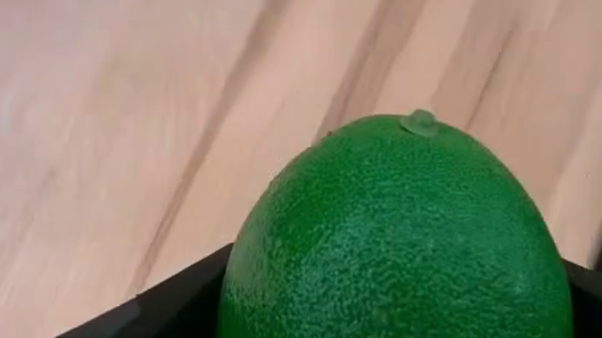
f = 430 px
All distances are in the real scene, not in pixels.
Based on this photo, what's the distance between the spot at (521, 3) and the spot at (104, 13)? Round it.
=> Roughly 8 inches in a straight line.
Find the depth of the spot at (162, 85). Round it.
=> Estimated at 7 inches.
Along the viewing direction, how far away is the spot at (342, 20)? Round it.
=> Depth: 8 inches.
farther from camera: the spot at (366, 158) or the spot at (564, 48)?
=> Looks like the spot at (564, 48).
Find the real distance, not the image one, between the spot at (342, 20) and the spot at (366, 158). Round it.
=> Looks like 6 inches.
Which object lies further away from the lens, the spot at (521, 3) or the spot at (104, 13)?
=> I think the spot at (521, 3).
